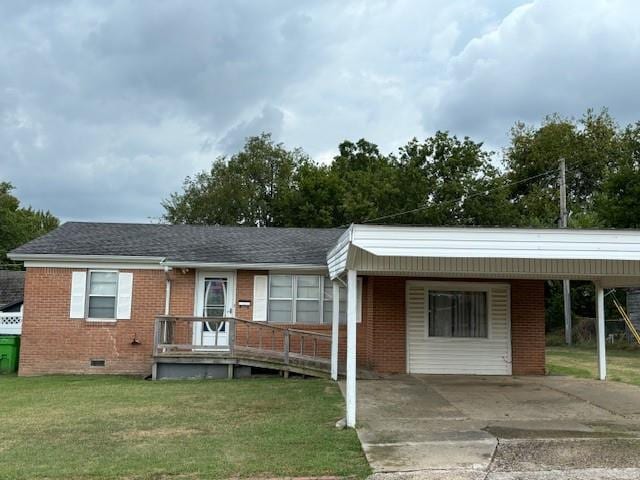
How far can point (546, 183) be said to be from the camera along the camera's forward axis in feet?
139

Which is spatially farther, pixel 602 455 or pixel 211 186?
pixel 211 186

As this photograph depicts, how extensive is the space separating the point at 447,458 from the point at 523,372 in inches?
340

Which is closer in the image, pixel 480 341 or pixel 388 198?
pixel 480 341

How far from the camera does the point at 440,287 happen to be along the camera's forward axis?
14.3 m

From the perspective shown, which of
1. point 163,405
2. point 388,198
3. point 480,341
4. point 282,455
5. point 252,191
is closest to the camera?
point 282,455

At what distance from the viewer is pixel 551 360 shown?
18.6 metres

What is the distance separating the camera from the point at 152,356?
1381 cm

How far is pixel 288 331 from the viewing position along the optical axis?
533 inches

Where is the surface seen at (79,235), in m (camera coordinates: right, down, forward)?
(-6.69, -0.13, 16.44)

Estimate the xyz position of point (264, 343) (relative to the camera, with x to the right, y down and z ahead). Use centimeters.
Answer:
(-139, 259, 1477)

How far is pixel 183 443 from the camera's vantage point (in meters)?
7.02

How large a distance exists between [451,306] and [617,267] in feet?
16.4

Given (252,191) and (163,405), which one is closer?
(163,405)

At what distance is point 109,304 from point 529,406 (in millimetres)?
10304

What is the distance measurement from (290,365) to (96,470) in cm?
779

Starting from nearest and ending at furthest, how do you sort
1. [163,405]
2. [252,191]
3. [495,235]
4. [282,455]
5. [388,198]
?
[282,455]
[495,235]
[163,405]
[388,198]
[252,191]

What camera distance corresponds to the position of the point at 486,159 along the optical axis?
33844mm

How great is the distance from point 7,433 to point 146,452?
239cm

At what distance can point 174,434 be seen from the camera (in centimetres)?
753

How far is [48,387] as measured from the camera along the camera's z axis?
12.2 m

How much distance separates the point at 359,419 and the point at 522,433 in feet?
7.23

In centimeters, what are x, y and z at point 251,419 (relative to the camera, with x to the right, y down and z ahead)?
(-98, 257, 845)
